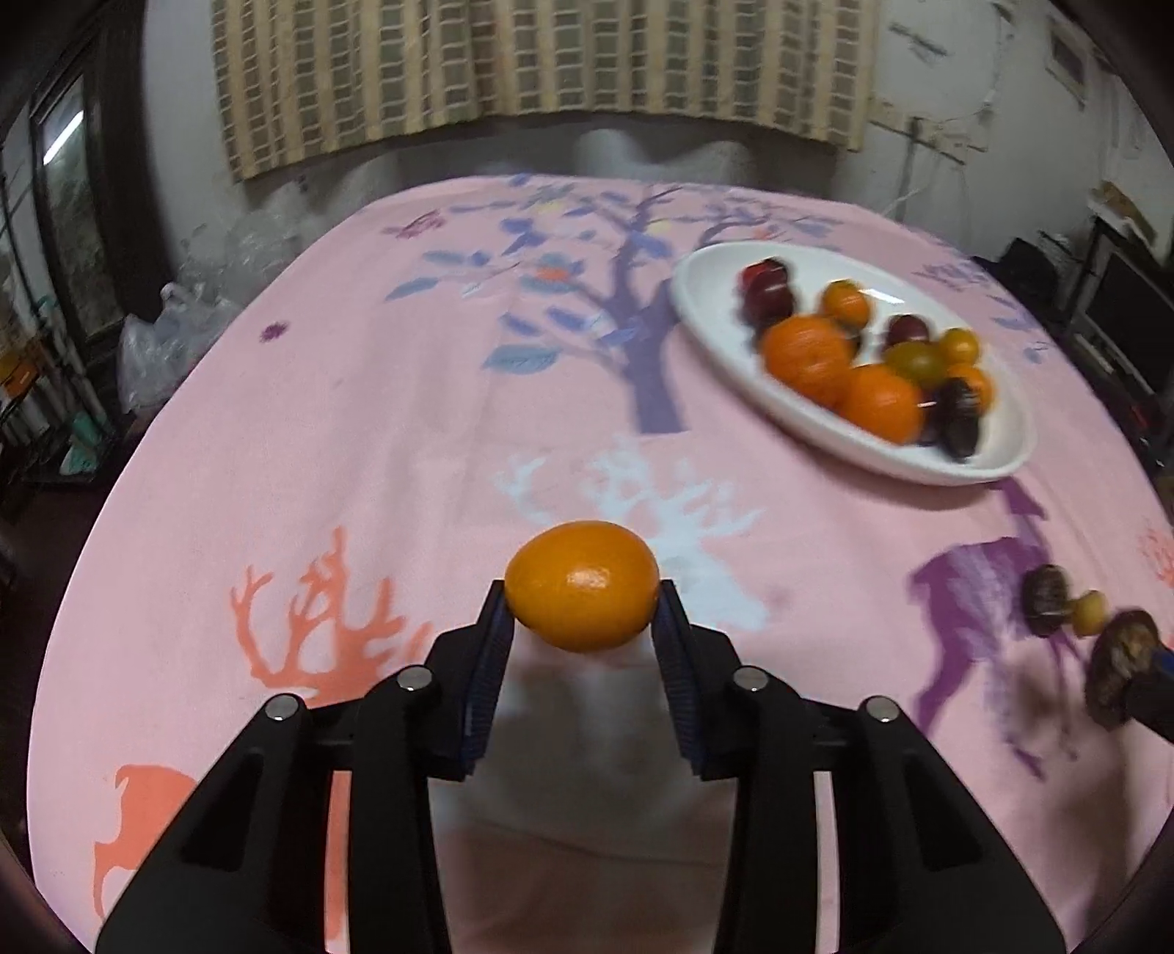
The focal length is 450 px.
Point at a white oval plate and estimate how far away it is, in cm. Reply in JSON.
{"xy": [704, 293], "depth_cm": 26.5}
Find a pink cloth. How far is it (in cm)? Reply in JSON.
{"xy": [366, 410], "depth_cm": 21.4}
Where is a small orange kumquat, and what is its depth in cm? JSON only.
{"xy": [582, 585], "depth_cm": 10.0}
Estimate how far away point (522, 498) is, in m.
0.182
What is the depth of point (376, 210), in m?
0.441
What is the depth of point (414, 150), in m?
0.751
